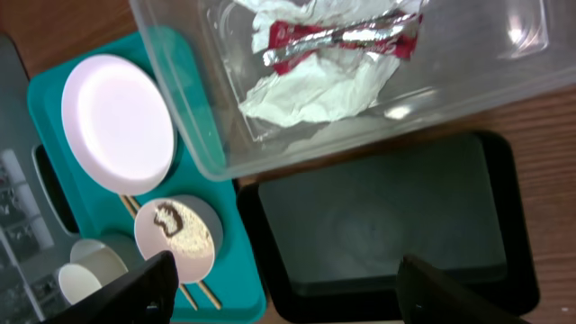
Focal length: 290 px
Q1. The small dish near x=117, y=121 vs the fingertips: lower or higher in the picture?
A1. In the picture, the small dish near x=117, y=121 appears higher than the fingertips.

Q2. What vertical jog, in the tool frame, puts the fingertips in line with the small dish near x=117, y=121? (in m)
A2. The up/down offset of the small dish near x=117, y=121 from the tool axis, in the gripper's frame, is 0.047 m down.

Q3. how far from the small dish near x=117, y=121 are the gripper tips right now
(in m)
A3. The fingertips are 0.398 m from the small dish near x=117, y=121.

